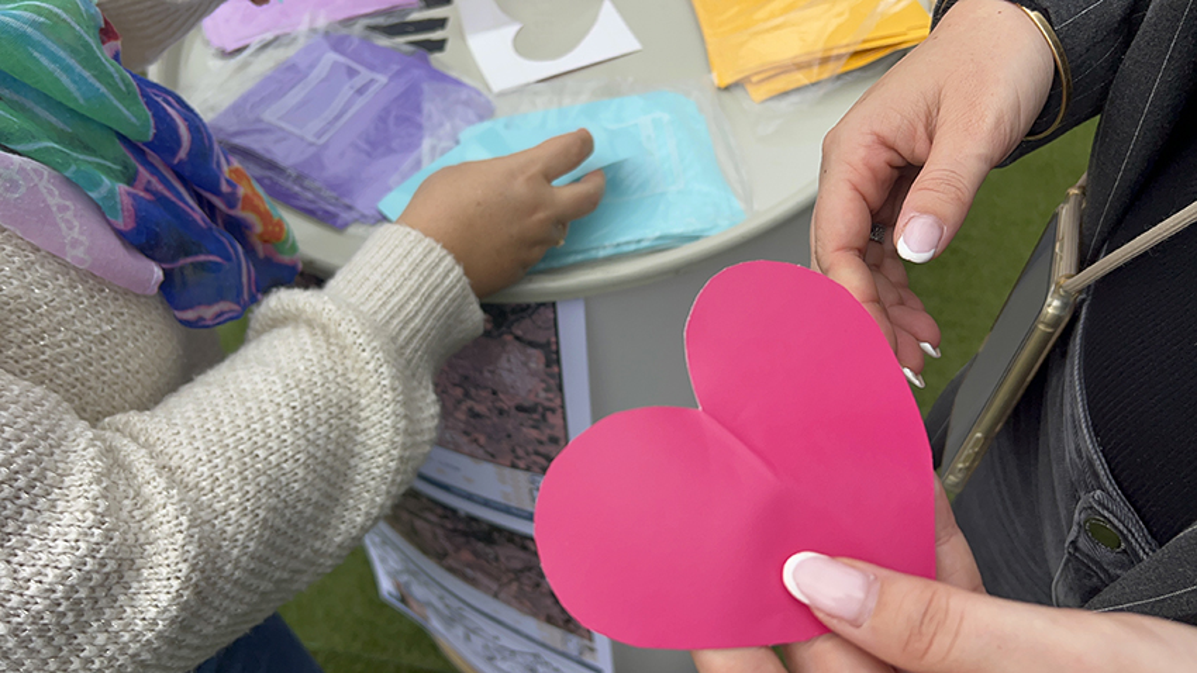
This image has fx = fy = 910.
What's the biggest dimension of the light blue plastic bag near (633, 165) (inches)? Approximately 7.6 in.
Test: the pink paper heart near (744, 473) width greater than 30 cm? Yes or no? No.
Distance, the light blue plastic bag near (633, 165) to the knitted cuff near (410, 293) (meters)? About 0.158 m.
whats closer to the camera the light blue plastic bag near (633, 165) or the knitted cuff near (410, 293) The knitted cuff is closer.
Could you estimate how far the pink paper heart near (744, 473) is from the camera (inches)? The depth is 13.1 in.
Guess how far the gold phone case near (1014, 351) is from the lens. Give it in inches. Its depth is about 16.9 in.
